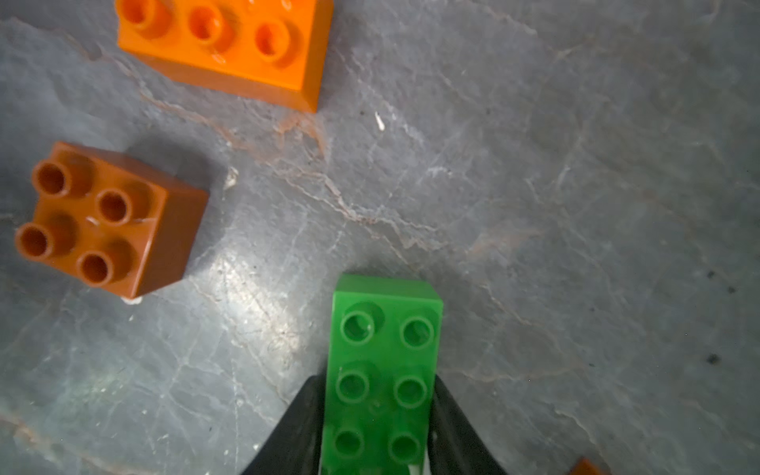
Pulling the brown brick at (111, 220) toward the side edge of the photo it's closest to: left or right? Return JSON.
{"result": "left"}
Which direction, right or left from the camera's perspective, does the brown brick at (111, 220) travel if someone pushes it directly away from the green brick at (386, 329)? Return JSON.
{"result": "left"}
